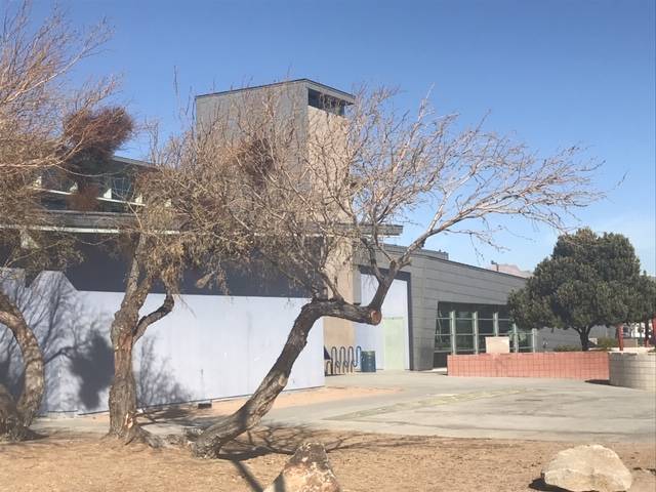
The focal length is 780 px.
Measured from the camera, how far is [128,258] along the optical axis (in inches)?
625

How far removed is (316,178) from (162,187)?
256 cm

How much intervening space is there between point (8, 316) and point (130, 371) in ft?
6.70

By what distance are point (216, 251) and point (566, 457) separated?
5.41m

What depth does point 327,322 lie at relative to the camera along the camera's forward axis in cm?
3188

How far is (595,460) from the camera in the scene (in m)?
8.77

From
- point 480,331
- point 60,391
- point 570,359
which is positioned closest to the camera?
point 60,391

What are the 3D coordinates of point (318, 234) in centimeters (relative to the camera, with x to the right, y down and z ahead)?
(-13, -15, 1017)

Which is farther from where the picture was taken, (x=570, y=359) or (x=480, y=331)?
(x=480, y=331)

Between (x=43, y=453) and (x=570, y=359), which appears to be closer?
(x=43, y=453)

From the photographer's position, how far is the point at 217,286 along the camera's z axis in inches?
780

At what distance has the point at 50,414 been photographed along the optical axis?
15.7 m

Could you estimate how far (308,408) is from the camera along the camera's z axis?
1800 centimetres

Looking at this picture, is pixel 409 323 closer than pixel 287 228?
No

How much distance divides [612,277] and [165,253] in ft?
80.0

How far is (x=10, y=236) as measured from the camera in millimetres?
11625

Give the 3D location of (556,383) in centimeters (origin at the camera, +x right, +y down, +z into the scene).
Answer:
(720, 435, 2464)

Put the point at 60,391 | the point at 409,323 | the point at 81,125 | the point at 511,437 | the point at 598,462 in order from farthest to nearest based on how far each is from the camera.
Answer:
the point at 409,323, the point at 60,391, the point at 511,437, the point at 81,125, the point at 598,462

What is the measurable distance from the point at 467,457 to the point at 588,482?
2604 millimetres

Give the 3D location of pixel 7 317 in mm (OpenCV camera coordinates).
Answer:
(-4527, 1007, 11031)

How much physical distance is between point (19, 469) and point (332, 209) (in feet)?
15.5

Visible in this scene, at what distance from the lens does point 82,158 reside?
12.8 m

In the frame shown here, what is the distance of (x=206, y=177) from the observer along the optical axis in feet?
36.1
